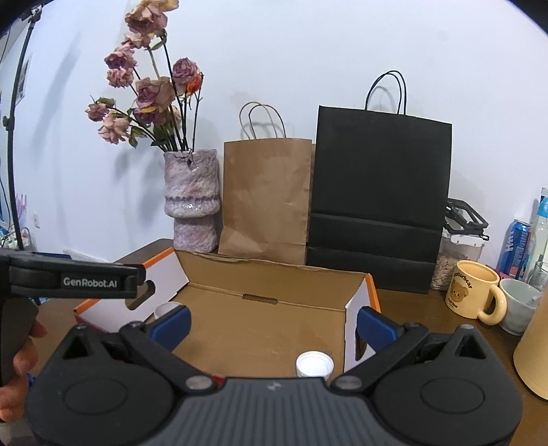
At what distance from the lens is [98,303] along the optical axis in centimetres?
25.5

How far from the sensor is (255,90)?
51.0cm

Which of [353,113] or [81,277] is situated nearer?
[81,277]

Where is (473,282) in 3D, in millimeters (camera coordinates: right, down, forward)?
(330, 57, 328)

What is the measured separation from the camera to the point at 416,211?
39.8 centimetres

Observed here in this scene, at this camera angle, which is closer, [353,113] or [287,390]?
[287,390]

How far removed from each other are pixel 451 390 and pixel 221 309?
362 mm

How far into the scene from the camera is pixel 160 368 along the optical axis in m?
0.060

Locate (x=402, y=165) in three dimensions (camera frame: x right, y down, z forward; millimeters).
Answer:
(219, -143, 385)

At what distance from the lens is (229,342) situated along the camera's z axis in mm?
311

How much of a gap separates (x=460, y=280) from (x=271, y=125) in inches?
19.69

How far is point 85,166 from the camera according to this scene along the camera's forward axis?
74.0cm

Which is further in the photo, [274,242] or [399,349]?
[274,242]

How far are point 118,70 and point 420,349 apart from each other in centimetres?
68.4

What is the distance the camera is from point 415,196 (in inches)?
15.41

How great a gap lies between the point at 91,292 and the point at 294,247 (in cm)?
42.8

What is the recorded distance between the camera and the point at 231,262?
401 mm

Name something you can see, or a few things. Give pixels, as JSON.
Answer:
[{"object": "tape roll", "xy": [164, 309]}]
